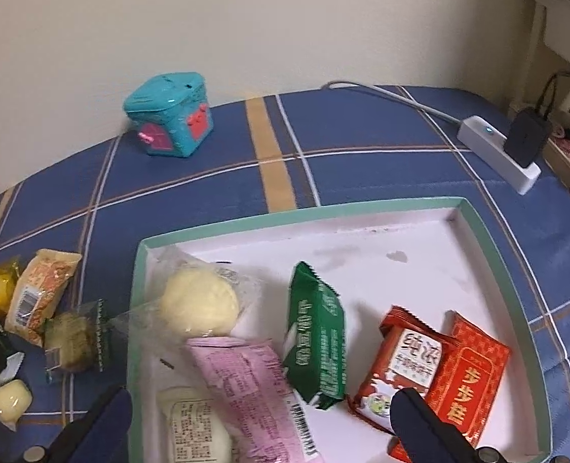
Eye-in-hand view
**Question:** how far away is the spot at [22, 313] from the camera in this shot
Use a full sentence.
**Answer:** From the lens, the spot at [22, 313] is about 200 mm away.

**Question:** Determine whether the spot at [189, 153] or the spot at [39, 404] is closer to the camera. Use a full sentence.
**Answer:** Between the spot at [189, 153] and the spot at [39, 404], the one closer to the camera is the spot at [39, 404].

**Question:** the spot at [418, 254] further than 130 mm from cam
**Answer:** yes

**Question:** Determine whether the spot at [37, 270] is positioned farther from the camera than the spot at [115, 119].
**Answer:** no

